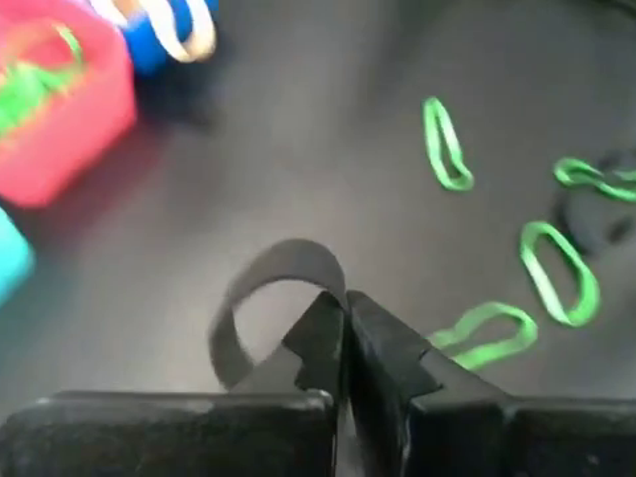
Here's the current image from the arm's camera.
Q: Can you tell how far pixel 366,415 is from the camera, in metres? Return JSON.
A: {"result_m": 0.076}
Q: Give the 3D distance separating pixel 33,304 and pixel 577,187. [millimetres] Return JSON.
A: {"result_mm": 403}
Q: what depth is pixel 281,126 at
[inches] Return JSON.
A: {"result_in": 13.1}
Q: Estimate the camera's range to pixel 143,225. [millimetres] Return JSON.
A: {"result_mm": 285}
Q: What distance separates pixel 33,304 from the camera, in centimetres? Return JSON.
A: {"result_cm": 25.5}
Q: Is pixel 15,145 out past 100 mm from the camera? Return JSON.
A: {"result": true}
